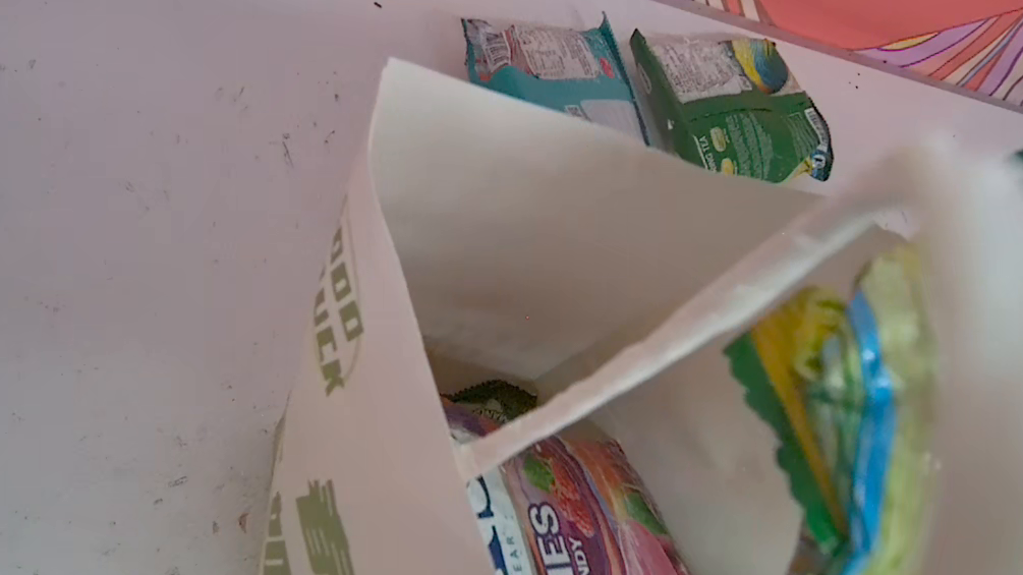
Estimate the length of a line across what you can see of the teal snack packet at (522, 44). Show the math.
Physical span ≈ 12.7 cm
Edge pixels: (463, 24), (628, 82)
Span in pixels = √((628 - 463)² + (82 - 24)²) = 175 px
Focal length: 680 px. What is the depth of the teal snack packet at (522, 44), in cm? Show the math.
Depth = focal length · physical span / span in pixels = 680 · 12.7 / 175 = 49.3 cm
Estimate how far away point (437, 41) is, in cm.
48.7
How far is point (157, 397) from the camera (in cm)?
33.4
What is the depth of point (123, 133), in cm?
37.7
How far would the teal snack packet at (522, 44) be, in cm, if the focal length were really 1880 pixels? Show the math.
Depth = focal length · physical span / span in pixels = 1880 · 12.7 / 175 = 136.4 cm
